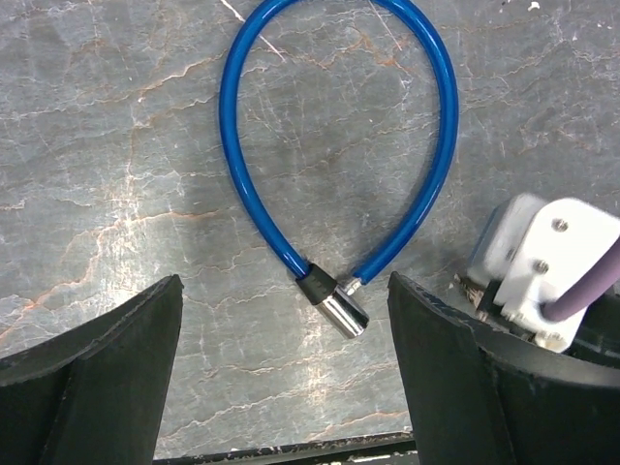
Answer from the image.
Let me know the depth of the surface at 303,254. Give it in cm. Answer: About 31 cm
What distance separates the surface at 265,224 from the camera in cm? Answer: About 29 cm
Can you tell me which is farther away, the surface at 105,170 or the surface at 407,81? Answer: The surface at 407,81
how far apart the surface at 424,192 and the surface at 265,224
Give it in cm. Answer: About 13 cm
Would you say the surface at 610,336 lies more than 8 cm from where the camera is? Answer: Yes
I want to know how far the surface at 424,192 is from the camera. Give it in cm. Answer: About 32 cm
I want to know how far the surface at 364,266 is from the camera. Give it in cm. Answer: About 31 cm
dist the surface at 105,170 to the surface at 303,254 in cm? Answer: About 15 cm
